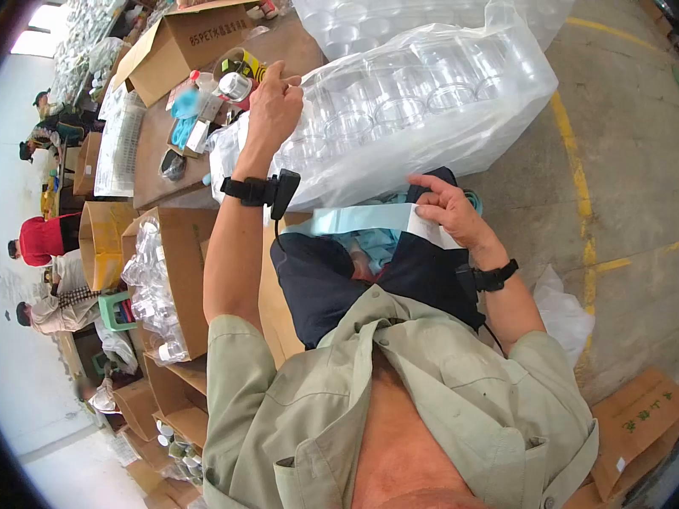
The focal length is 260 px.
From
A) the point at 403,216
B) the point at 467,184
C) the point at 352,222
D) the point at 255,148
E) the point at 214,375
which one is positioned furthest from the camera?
the point at 467,184

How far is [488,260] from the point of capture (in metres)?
0.375

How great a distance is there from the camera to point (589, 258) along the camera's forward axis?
0.732 m

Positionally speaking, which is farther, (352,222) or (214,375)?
(352,222)

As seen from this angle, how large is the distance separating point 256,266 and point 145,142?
130.1cm

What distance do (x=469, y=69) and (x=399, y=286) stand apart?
460 mm

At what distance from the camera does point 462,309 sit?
509mm

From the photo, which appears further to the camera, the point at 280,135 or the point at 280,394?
the point at 280,135

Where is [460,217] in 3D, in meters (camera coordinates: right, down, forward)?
(0.184, -0.056, 0.364)

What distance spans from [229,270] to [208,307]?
0.219 ft

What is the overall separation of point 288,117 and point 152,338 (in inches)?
48.78

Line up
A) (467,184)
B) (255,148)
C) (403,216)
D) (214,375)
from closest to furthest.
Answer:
(214,375) < (255,148) < (403,216) < (467,184)

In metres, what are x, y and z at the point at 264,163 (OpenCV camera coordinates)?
(-0.096, -0.114, 0.308)

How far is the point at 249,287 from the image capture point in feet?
1.118

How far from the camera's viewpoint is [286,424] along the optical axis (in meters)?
0.213

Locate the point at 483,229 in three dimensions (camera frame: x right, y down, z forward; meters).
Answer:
(0.228, -0.040, 0.370)

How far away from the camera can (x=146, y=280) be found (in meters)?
0.808

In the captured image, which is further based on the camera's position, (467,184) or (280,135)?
(467,184)

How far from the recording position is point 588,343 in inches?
29.07

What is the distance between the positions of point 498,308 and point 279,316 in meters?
0.791

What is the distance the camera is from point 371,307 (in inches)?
17.97

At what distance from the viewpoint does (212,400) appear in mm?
242

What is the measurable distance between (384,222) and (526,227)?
808mm
